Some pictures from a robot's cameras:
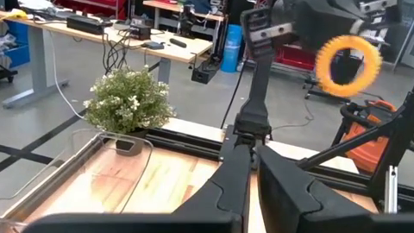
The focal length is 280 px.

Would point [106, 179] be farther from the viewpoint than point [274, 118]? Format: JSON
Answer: {"value": false}
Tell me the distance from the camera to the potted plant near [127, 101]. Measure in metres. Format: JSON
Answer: {"value_m": 0.62}
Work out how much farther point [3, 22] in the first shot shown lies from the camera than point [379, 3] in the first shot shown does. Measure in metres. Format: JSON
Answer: {"value_m": 2.48}
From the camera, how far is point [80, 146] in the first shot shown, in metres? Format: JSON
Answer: {"value_m": 0.73}
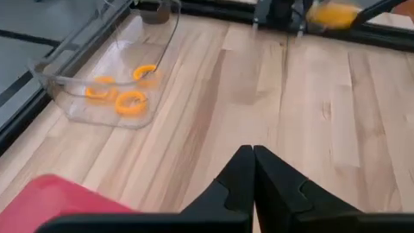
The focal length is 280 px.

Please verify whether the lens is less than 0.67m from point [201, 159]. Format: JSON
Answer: {"value": true}
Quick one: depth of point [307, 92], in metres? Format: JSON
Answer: {"value_m": 0.52}
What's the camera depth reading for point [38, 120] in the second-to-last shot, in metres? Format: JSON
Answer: {"value_m": 2.37}
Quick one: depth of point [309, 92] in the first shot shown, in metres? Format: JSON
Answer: {"value_m": 4.04}
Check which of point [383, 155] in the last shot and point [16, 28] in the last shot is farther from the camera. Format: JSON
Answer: {"value": "point [16, 28] in the last shot"}
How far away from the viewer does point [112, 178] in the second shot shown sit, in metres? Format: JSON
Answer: {"value_m": 0.40}
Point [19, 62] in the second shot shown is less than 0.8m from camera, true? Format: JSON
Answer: {"value": false}
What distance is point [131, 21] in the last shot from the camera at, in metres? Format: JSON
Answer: {"value_m": 0.67}
